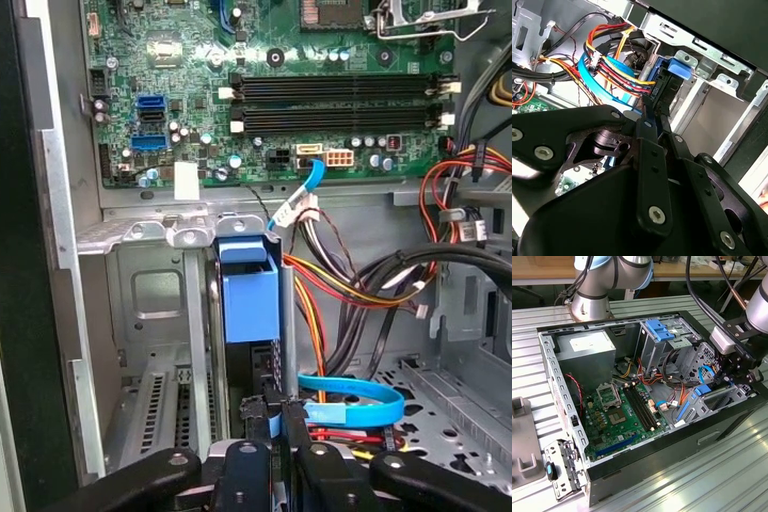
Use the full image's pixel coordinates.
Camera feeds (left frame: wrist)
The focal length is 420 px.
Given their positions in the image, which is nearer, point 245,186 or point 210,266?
point 210,266

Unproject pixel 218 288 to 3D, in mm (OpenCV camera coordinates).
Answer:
(-14, 12, 161)

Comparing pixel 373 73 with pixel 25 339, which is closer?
pixel 25 339

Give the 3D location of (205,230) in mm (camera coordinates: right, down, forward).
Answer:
(-18, -9, 149)

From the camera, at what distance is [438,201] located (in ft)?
0.959

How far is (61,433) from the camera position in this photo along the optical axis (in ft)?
0.456

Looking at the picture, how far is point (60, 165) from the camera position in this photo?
13.0 cm

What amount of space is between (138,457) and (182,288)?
127mm

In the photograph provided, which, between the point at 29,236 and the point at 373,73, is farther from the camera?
the point at 373,73

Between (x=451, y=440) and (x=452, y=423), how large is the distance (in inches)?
0.73

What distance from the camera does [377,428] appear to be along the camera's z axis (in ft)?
0.567

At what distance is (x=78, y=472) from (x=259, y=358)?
7.7 cm

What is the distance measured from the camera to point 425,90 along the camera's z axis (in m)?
0.288

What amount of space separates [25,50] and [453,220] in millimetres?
266

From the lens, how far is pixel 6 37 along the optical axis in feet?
0.386

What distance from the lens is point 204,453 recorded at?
168mm

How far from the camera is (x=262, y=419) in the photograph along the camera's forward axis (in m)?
0.150
